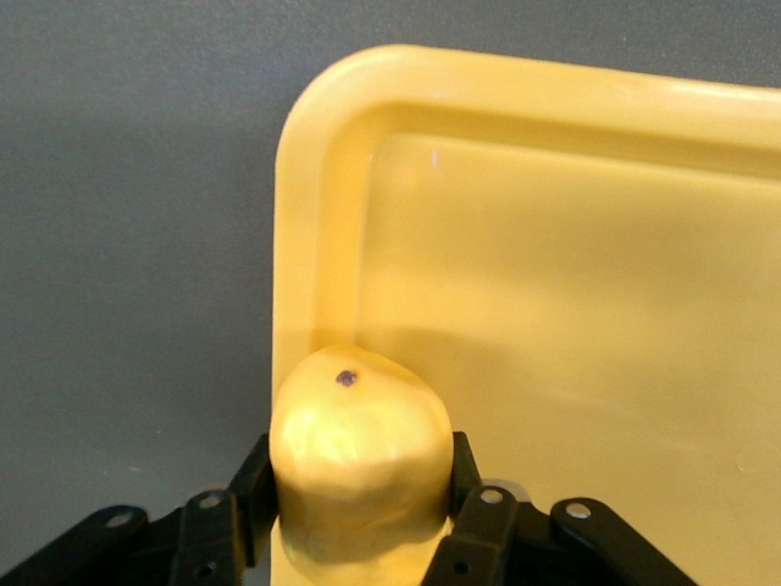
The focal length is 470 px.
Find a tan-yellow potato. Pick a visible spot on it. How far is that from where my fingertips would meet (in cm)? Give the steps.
Where the fingertips would meet: at (364, 477), depth ≈ 16.4 cm
Tan-yellow potato: at (354, 429), depth ≈ 12.5 cm
Ahead = object depth - fingertip depth = 12.5 - 16.4 = -3.9 cm
Right of the fingertips ≈ 0.0 cm
Down from the fingertips ≈ -2.8 cm
Total distance = √(ahead² + right² + down²) = √((-3.9)² + 0.0² + (-2.8)²) = 4.8 cm
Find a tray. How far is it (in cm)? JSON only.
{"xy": [549, 293], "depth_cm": 17.4}
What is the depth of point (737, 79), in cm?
14.7
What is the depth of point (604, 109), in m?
0.132
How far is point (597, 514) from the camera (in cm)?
10.5
